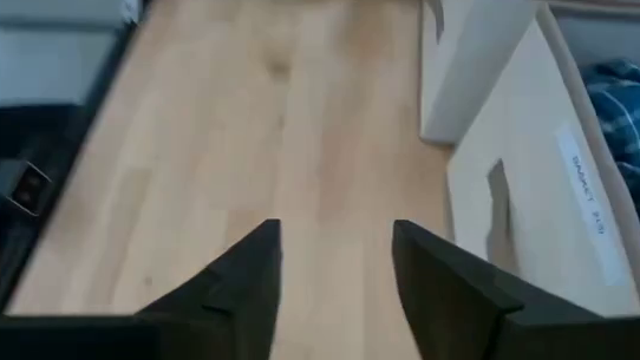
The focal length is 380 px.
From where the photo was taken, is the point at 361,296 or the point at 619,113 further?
the point at 361,296

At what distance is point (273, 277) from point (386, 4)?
1.990 feet

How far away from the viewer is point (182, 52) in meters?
0.541

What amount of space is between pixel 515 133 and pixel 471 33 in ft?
0.347

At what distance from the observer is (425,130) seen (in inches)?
17.90

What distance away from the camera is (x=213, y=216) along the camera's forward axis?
410 millimetres

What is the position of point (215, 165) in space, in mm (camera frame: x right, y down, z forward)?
(-123, -17, 443)

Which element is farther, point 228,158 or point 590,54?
point 228,158

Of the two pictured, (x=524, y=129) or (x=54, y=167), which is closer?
(x=524, y=129)

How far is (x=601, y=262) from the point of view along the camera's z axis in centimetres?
19.5

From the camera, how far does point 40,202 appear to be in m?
0.401

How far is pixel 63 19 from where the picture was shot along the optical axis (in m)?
0.563

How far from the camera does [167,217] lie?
407 mm

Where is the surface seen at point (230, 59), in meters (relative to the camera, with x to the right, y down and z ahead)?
(-0.127, -0.171, 0.535)

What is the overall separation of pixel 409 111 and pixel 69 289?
431mm

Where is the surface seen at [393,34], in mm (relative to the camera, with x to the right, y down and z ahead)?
(109, -215, 568)

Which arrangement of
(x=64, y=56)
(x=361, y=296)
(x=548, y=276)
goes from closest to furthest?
(x=548, y=276)
(x=361, y=296)
(x=64, y=56)

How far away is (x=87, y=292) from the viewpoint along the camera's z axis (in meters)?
0.363

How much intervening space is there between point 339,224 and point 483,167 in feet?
0.501

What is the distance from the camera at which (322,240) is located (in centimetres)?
39.9

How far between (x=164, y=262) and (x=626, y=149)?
0.389m

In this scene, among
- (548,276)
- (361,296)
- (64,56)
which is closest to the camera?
(548,276)

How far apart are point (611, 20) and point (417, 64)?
274mm
